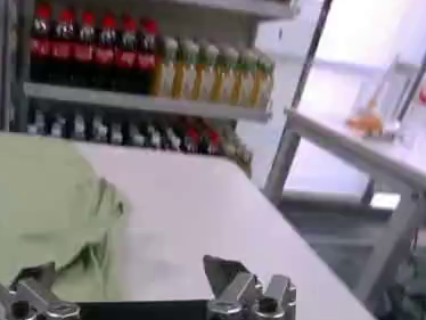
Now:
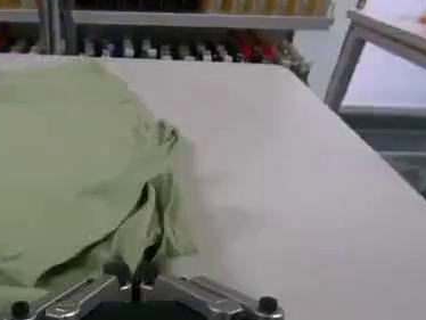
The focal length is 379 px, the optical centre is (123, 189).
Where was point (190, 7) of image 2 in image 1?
[142, 91]
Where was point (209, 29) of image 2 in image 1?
[157, 112]
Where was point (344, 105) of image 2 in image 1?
[282, 189]
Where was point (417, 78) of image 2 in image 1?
[344, 169]
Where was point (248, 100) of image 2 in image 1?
[195, 198]
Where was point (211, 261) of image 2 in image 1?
out of view
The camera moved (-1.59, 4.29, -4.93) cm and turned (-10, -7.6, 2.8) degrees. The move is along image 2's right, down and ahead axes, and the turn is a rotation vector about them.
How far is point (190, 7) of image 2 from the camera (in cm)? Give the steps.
Match in image 1: (142, 91)
Lens distortion: small
With the camera's turn undone = (142, 91) rotated by (10, 7.6, -2.8) degrees = (189, 12)
Parallax in y = 12 - 7 = 5 px, too small to triangulate
Depth ≈ 128.4 cm
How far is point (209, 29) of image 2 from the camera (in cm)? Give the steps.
Match in image 1: (157, 112)
Lens distortion: small
With the camera's turn undone = (157, 112) rotated by (10, 7.6, -2.8) degrees = (206, 34)
Parallax in y = 34 - 29 = 5 px, too small to triangulate
Depth ≈ 150.9 cm
